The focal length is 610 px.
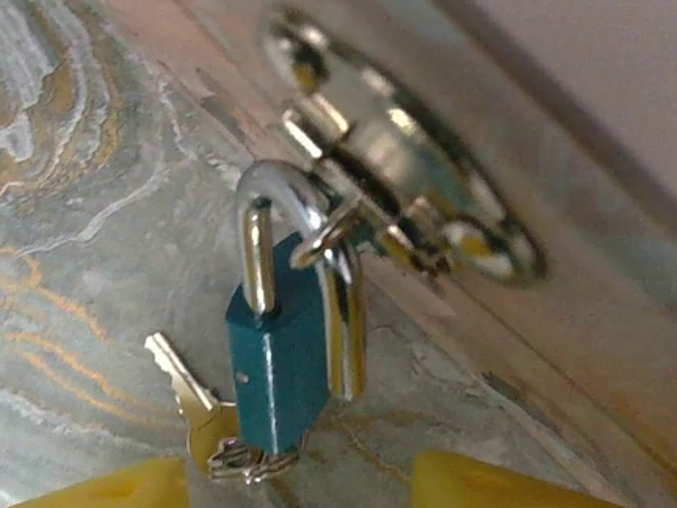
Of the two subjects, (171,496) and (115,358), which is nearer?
(171,496)

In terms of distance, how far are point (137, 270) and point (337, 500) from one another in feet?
0.181

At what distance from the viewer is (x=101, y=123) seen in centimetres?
11.0

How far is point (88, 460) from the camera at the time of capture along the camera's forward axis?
0.106m

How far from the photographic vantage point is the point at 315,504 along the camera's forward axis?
0.110m

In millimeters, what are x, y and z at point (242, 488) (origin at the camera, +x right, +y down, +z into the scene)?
(-17, 42, 108)

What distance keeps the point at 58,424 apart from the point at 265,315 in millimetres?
48

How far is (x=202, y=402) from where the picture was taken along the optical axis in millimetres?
109

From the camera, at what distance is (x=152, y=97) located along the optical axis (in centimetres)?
11.1

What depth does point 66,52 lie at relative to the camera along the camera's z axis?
110 millimetres

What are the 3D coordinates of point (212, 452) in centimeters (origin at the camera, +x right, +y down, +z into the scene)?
(-2.3, 3.6, 10.8)

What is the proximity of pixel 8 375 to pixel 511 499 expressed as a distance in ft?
0.281

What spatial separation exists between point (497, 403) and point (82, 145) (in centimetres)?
9.0

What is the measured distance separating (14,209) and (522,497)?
0.312ft

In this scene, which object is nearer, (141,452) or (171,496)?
(171,496)

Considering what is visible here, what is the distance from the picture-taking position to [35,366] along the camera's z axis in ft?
0.347

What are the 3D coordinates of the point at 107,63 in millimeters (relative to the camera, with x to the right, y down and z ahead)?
(-43, -36, 111)

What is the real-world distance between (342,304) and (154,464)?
0.036 meters

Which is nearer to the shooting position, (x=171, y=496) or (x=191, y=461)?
(x=171, y=496)

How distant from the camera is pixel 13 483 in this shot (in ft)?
0.341

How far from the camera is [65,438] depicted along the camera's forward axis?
0.105 meters
